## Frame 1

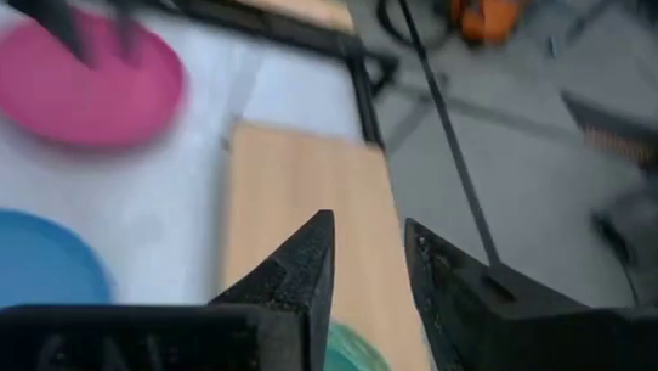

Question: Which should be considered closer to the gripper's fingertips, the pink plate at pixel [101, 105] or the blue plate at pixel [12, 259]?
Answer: The blue plate

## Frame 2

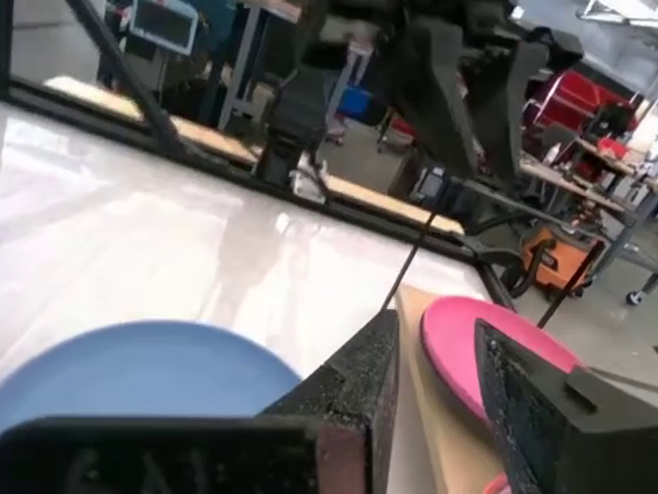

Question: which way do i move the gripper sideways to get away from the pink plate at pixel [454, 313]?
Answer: Left

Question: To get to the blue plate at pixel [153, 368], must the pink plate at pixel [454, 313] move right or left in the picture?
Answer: Left

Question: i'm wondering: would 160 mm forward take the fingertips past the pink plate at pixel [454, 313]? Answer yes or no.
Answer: No

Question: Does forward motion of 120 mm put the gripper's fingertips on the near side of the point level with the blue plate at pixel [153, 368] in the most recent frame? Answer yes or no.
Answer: Yes

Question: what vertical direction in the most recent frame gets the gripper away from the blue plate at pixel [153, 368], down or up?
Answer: Up

